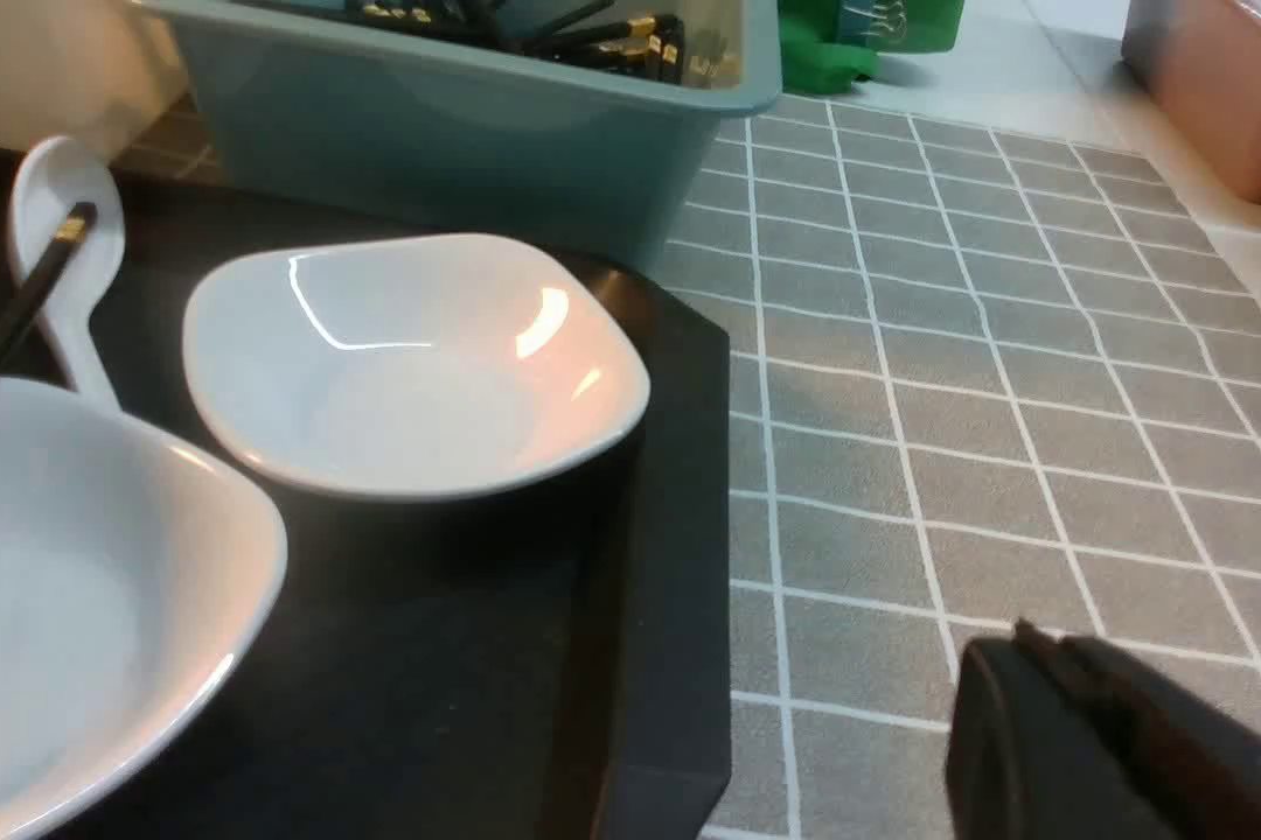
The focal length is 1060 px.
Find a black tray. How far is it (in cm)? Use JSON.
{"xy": [479, 690], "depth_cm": 27.4}
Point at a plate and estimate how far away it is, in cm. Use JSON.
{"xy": [417, 369], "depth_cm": 36.2}
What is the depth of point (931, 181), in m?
0.588
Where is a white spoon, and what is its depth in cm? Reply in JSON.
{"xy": [63, 176], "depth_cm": 36.5}
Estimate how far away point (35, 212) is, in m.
0.350
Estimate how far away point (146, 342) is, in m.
0.364
